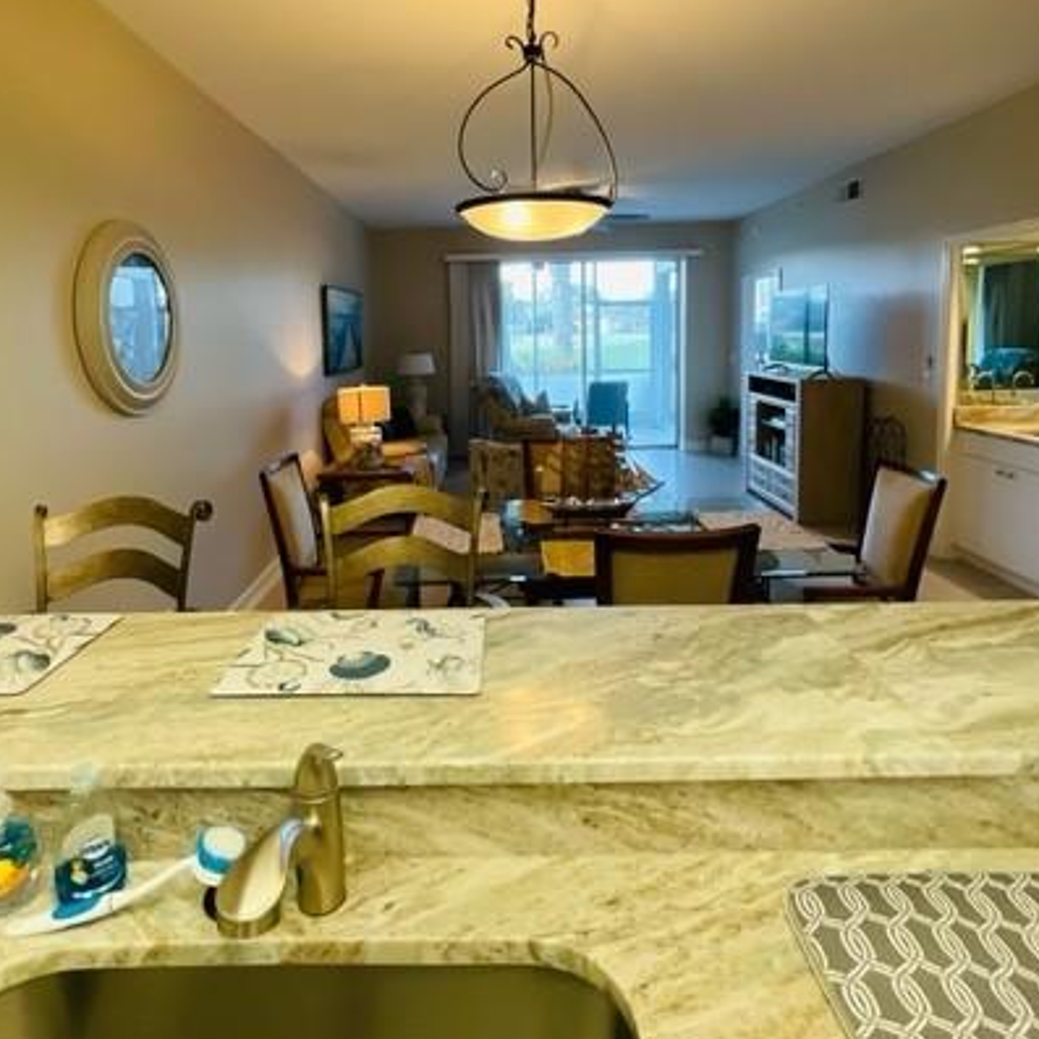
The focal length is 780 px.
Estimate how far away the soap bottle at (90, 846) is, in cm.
83.3
